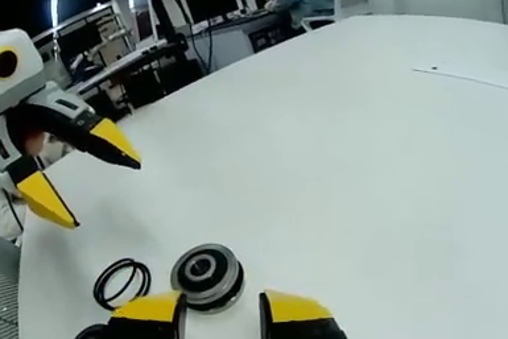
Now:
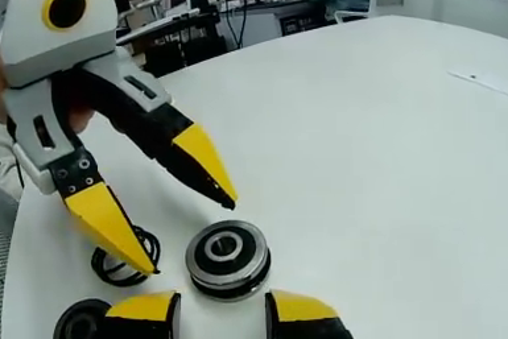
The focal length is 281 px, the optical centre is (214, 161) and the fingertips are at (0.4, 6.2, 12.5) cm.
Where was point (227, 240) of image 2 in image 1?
[203, 262]
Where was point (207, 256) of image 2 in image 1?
[187, 277]
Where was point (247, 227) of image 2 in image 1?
[219, 248]
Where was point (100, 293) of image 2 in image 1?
[105, 318]
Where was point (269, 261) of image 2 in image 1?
[242, 276]
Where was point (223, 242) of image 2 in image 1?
[200, 264]
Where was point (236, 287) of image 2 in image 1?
[215, 300]
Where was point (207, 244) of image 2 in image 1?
[187, 267]
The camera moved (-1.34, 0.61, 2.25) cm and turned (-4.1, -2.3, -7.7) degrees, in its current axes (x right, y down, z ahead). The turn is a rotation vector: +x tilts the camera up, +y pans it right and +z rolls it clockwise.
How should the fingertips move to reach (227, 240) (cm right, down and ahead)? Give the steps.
Same point in image 1: (203, 262)
Lens distortion: too large to triangulate
Depth ~ 13.8 cm
Right of the camera = (x - centre x) * depth / focal length = (227 - 214) * 13.8 / 281 = 0.6 cm
Down from the camera = (y - centre y) * depth / focal length = (240 - 161) * 13.8 / 281 = 3.9 cm
Offset = (right, down, depth) - fingertips = (0.6, 3.9, 13.8) - (0.4, 6.2, 12.5) = (0.2, -2.3, 1.3) cm
Would the fingertips close on that exact spot? no
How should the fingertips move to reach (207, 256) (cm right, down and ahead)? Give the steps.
Same point in image 1: (187, 277)
Lens distortion: too large to triangulate
Depth ~ 13.3 cm
Right of the camera ~ -0.3 cm
Down from the camera ~ 4.7 cm
Offset = (right, down, depth) - fingertips = (-0.3, 4.7, 13.3) - (0.4, 6.2, 12.5) = (-0.7, -1.5, 0.8) cm
Would the fingertips close on that exact spot? maybe
